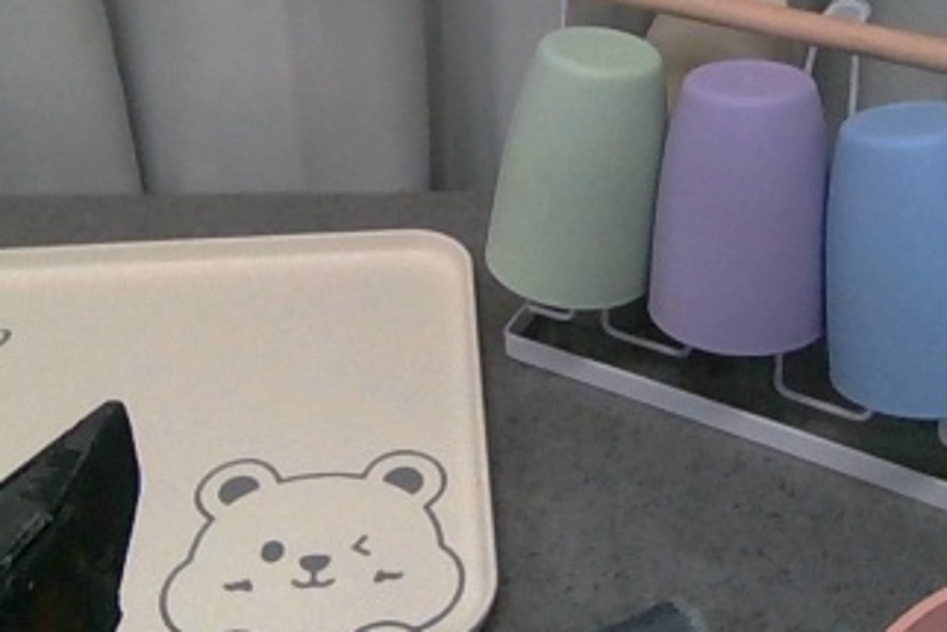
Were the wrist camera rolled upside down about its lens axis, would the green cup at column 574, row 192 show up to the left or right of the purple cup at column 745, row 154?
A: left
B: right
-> B
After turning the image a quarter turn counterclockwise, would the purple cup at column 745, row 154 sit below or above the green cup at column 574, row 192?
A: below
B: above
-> B
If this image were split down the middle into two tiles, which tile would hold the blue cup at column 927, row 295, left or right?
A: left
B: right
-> B
